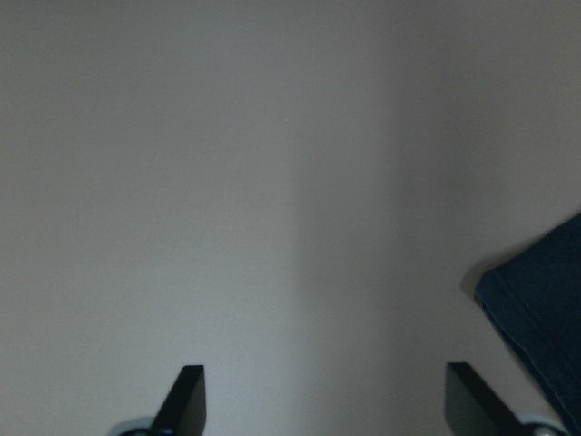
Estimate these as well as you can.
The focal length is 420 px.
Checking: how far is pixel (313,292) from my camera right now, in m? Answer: 0.297 metres
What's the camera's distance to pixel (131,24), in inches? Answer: 12.6 inches
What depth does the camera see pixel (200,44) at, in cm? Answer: 31.7 centimetres
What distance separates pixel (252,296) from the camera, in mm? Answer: 297 millimetres
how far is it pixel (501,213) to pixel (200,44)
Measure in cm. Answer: 26.0 centimetres
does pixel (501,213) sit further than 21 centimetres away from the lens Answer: yes
